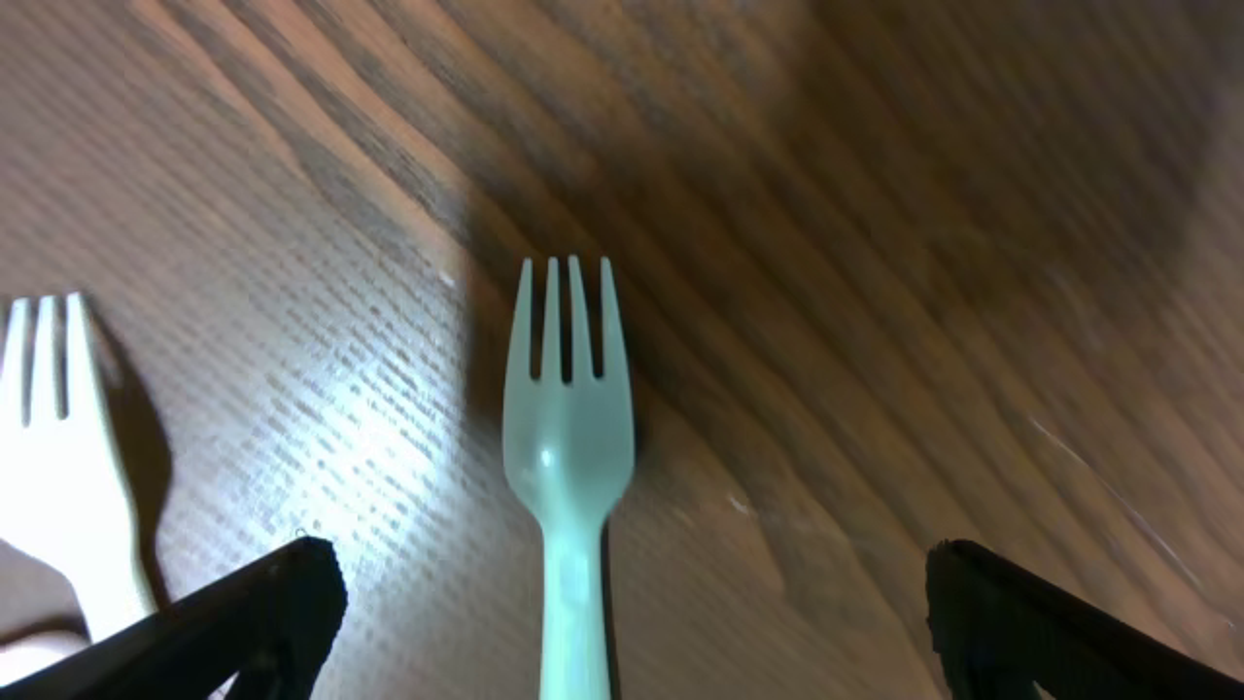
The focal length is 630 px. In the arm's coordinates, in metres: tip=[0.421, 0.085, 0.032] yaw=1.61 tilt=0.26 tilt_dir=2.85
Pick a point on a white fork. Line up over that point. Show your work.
White fork: pixel (568, 420)
Spot straight below the gripper: (608, 485)
Offset right in the image: about -0.007 m
Offset up in the image: about 0.014 m
Image right, in the arm's axes = (cos(yaw), sin(yaw)) = (cos(1.61), sin(1.61)) = (-0.039, 0.999)
Image up, in the arm's axes = (-sin(yaw), cos(yaw)) = (-0.999, -0.039)
Move = offset right * image right + offset up * image up = -0.007 * (-0.039, 0.999) + 0.014 * (-0.999, -0.039) = (-0.014, -0.008) m
Goal = tip + move = (0.421, 0.085) + (-0.014, -0.008) = (0.407, 0.077) m
Length of the move = sqrt((-0.014)^2 + (-0.008)^2) = 0.016 m
Lined up before the move (within 0.02 m)? 0.016 < 0.02, so yes
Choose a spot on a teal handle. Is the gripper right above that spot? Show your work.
Teal handle: pixel (576, 652)
Spot straight below the gripper: (608, 485)
Offset right in the image: about -0.007 m
Offset up in the image: about -0.046 m
Image right, in the arm's axes = (cos(yaw), sin(yaw)) = (cos(1.61), sin(1.61)) = (-0.039, 0.999)
Image up, in the arm's axes = (-sin(yaw), cos(yaw)) = (-0.999, -0.039)
Move = offset right * image right + offset up * image up = -0.007 * (-0.039, 0.999) + (-0.046) * (-0.999, -0.039) = (0.046, -0.005) m
Goal = tip + move = (0.421, 0.085) + (0.046, -0.005) = (0.467, 0.080) m
Length of the move = sqrt(0.046^2 + (-0.005)^2) = 0.046 m
Lined up (within 0.02 m)? 0.046 >= 0.02, so no
